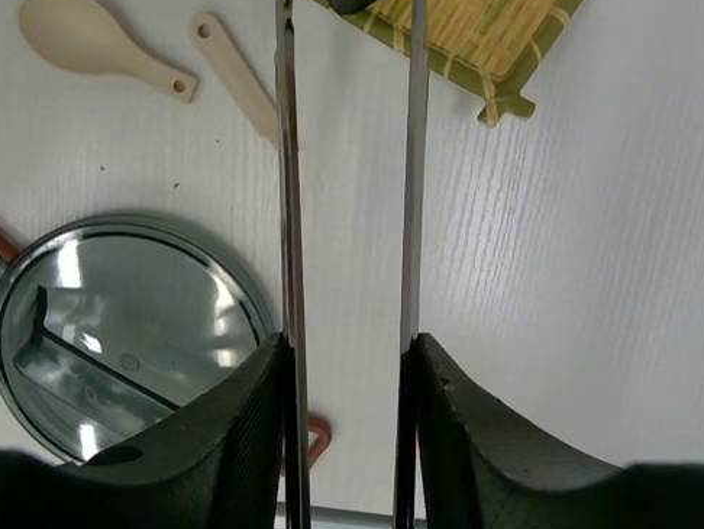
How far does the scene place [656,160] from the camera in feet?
0.858

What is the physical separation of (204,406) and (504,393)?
0.769 ft

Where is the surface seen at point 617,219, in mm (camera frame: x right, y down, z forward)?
(128, -22, 270)

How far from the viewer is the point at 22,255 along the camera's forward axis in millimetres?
271

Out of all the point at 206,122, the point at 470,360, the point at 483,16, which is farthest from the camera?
the point at 470,360

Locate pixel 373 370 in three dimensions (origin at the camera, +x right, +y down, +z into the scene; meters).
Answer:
(0.011, 0.055, 0.297)

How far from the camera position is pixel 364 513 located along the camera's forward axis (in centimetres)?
32.4

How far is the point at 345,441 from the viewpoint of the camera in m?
0.310

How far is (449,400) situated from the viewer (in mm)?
96

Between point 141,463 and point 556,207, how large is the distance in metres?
0.243

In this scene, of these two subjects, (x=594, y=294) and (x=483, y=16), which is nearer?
(x=483, y=16)

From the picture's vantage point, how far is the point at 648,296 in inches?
11.05

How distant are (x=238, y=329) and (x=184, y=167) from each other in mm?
82

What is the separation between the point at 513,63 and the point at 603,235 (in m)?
0.097

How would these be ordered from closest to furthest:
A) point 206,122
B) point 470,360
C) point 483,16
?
point 483,16 → point 206,122 → point 470,360

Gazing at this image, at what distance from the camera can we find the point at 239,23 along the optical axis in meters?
0.251

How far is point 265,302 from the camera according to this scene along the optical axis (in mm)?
288

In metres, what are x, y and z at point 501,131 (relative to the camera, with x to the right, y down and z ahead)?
(0.069, -0.062, 0.260)

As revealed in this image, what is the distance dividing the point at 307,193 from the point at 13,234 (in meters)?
0.147

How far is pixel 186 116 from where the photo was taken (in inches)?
10.36

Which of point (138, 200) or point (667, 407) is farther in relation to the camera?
point (667, 407)

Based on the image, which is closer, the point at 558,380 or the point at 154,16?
the point at 154,16

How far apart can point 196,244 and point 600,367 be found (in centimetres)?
21.5
